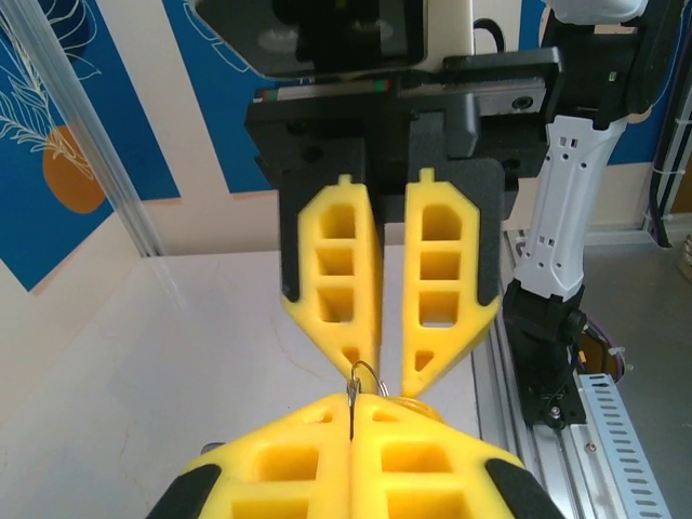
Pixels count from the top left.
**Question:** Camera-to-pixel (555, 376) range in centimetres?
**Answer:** about 53.2 cm

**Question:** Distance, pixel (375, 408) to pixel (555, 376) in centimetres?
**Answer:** about 53.0 cm

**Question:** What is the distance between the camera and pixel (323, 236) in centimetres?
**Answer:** about 12.4 cm

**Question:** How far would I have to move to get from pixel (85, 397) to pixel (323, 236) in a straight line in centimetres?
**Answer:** about 70.9 cm

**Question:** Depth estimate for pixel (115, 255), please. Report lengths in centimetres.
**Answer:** about 88.8 cm

